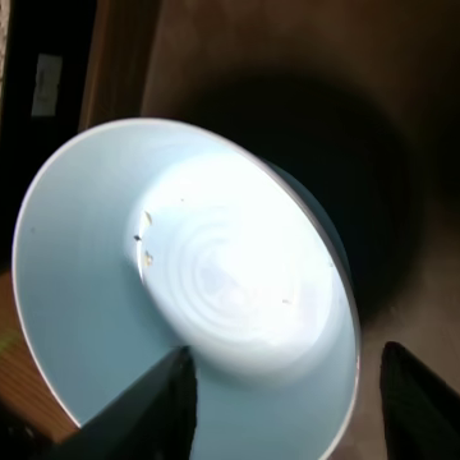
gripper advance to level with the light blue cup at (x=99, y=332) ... 0.058 meters
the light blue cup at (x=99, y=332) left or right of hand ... left
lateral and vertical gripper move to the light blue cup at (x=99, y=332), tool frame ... 0.071 meters to the left, 0.034 meters down
